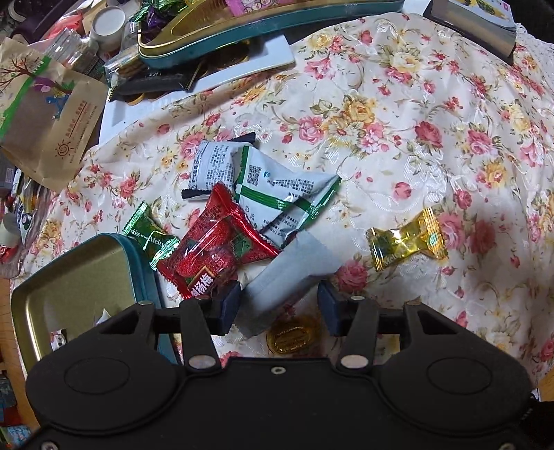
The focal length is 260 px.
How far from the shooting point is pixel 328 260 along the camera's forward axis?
16.1 cm

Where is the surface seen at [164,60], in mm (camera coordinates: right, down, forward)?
(-104, -150, 183)

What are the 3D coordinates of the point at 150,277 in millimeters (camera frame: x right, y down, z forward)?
(-103, 41, 186)

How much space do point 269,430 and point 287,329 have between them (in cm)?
12.9

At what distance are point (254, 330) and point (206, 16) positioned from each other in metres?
0.28

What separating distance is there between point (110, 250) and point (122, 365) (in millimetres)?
198

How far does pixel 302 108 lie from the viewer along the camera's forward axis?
195mm

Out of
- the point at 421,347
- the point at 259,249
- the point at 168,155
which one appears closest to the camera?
the point at 421,347

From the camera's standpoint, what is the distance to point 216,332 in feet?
0.32

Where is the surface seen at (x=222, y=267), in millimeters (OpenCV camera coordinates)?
(-35, 25, 153)

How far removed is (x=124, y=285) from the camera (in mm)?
201

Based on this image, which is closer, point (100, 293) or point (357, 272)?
point (357, 272)

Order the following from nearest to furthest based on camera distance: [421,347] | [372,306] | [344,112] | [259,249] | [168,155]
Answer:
[421,347]
[372,306]
[259,249]
[344,112]
[168,155]

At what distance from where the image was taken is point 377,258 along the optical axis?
0.16 m

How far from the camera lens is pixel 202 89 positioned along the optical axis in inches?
8.06

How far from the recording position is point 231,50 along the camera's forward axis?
21.7 centimetres

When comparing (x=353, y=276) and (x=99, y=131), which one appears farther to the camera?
(x=99, y=131)

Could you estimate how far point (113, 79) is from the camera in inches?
8.22

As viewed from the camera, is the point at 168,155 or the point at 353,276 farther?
the point at 168,155

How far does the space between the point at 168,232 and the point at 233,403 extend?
0.18 meters

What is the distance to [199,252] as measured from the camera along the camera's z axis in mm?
157

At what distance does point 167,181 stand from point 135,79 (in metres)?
0.14

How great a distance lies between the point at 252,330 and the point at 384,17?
30.8 centimetres
